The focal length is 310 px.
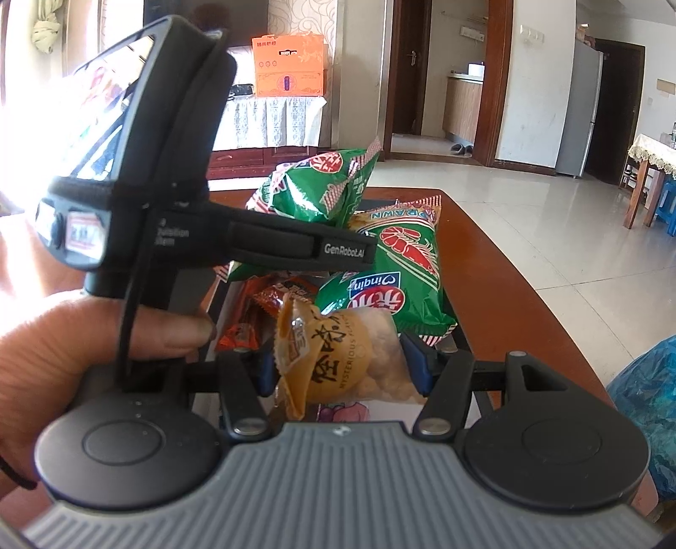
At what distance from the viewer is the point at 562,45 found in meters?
1.81

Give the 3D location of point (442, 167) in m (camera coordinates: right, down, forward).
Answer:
(0.781, -0.752, 2.313)

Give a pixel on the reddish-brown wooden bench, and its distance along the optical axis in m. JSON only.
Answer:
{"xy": [507, 287], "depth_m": 0.307}

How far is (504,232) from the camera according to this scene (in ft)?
4.68

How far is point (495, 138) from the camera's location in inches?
93.17

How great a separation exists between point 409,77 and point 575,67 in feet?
6.27

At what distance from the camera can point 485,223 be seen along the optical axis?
4.956 ft

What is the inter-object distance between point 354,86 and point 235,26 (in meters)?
0.97

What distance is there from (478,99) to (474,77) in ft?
0.85

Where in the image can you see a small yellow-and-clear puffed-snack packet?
(342, 359)

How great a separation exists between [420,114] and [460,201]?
2150mm

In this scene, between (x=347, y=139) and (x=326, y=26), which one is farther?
(x=347, y=139)

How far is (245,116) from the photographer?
65.58 inches

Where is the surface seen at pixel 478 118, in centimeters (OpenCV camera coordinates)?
(133.0, -143.2, 267.5)

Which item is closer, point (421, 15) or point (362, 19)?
point (362, 19)

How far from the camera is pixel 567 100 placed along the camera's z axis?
214.7 centimetres

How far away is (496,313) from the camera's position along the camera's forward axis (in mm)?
274

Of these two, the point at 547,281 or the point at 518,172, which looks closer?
the point at 547,281

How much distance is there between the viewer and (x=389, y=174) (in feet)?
6.72
